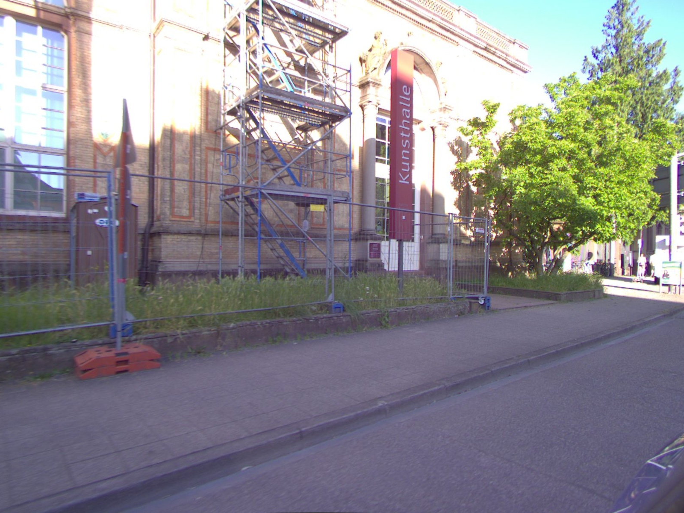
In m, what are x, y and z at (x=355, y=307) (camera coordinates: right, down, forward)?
(0.24, 0.88, 7.60)

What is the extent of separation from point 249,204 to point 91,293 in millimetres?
4999

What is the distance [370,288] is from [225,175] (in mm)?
4676

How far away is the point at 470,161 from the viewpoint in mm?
15447

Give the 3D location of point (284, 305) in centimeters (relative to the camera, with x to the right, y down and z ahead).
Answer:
(-92, 74, 666)

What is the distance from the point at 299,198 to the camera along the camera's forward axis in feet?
33.9

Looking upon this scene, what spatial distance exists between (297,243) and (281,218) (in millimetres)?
868

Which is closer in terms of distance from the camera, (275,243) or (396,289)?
(396,289)

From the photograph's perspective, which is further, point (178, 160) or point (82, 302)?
point (178, 160)

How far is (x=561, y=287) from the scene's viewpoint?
1347 cm

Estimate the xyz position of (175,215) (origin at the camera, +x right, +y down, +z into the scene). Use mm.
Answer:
(-3922, -929, 9795)

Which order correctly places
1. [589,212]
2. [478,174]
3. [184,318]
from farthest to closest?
1. [478,174]
2. [589,212]
3. [184,318]

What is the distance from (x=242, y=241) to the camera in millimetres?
10962

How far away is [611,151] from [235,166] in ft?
36.6

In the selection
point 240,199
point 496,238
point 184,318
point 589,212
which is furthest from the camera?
point 496,238

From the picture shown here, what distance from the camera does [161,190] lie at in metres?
9.67

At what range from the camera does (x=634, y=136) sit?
45.2ft

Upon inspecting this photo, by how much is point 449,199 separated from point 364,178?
469cm

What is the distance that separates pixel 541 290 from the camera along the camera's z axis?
1341 cm

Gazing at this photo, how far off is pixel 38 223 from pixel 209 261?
370 centimetres

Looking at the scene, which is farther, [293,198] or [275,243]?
[275,243]

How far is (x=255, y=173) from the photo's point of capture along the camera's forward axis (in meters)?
11.2

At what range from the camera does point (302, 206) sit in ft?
39.9
